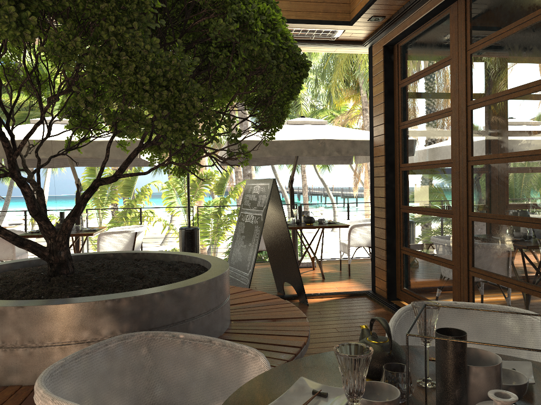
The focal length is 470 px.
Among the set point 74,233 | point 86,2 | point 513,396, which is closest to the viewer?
point 513,396

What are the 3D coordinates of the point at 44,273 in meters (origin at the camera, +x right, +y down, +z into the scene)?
(-1.28, 0.45, 2.65)

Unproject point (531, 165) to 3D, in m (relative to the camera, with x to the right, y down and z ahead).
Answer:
(1.74, -0.19, 3.12)

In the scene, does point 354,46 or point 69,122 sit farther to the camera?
point 354,46

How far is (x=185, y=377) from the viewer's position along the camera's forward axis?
170cm

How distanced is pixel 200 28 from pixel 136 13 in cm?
117

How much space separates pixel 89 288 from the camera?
231cm

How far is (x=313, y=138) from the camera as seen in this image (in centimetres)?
572

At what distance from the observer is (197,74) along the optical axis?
241cm

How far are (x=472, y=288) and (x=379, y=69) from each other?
2651mm

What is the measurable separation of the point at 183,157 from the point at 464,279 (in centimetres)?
250

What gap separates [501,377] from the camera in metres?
1.04

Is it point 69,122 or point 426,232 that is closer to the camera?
point 69,122

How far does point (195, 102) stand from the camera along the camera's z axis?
1.79 metres

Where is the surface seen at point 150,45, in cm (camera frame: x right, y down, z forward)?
(-39, -49, 154)

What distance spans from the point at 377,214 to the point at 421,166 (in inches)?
39.0

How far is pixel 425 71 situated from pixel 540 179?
1851 millimetres

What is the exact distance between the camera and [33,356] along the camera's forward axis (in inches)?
74.9

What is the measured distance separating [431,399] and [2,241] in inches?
240

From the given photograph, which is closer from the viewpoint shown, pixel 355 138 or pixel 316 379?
pixel 316 379

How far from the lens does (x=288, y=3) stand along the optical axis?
475 cm

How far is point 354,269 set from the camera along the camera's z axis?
7179mm

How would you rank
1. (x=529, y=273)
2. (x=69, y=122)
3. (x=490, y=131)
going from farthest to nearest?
1. (x=69, y=122)
2. (x=490, y=131)
3. (x=529, y=273)
